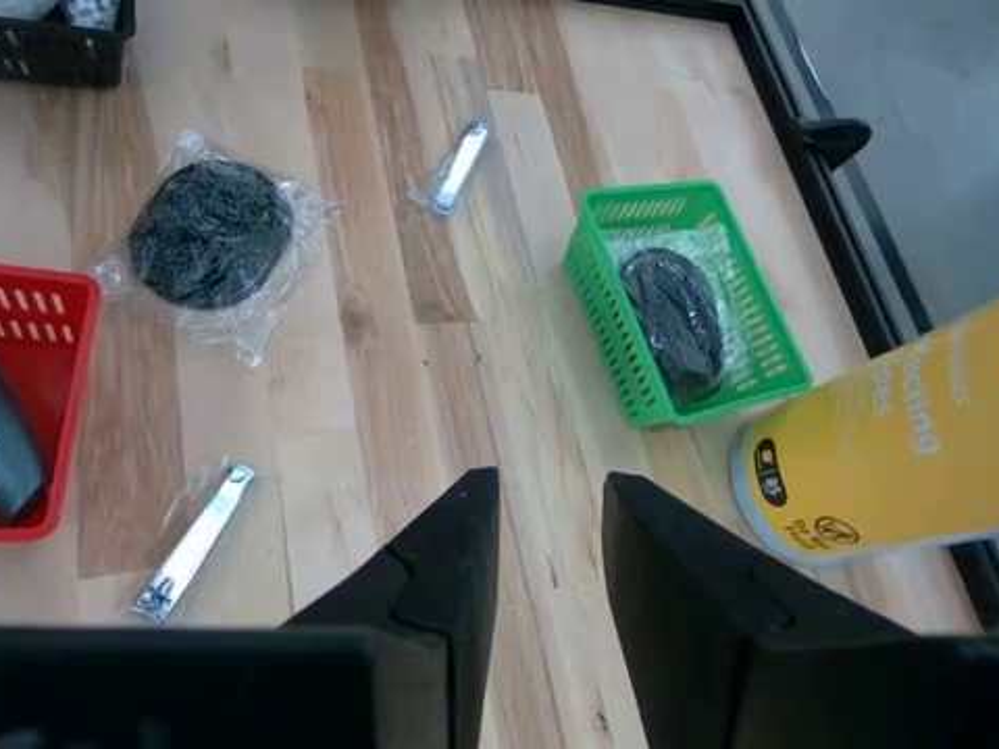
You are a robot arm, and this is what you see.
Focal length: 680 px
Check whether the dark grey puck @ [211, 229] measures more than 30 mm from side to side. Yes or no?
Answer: yes
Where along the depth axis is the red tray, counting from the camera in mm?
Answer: 302 mm
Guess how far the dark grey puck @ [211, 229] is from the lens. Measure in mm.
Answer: 373 mm
